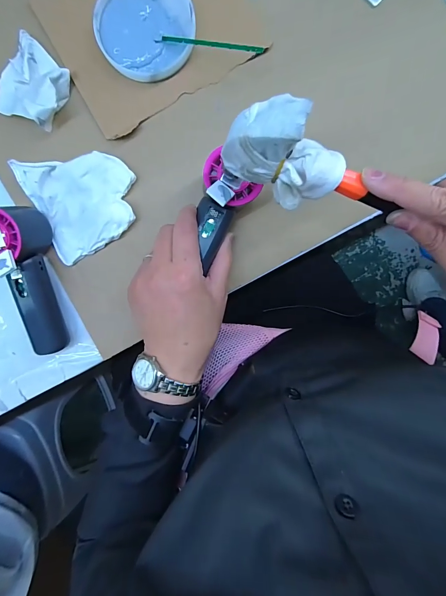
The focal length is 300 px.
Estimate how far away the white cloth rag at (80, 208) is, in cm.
32.6
